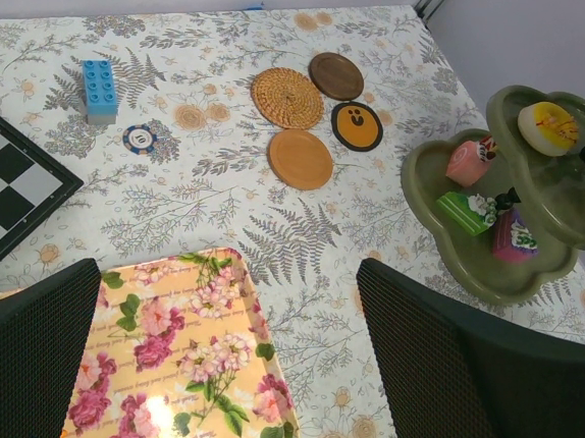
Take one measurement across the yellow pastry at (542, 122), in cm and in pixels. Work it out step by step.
Physical size: about 6.7 cm
Endpoints: (527, 107), (569, 149)
Size in pixels = sqrt((569 - 527)^2 + (149 - 107)^2) = 59 px
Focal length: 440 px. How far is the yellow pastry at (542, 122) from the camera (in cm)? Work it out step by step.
Depth = focal length * physical size / size in pixels = 440 * 6.7 / 59 = 50.0 cm
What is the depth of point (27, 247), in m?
0.432
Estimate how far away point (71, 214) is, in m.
0.459
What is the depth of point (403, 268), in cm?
55.0
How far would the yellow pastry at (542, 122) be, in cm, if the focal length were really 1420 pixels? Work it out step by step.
Depth = focal length * physical size / size in pixels = 1420 * 6.7 / 59 = 161.3 cm
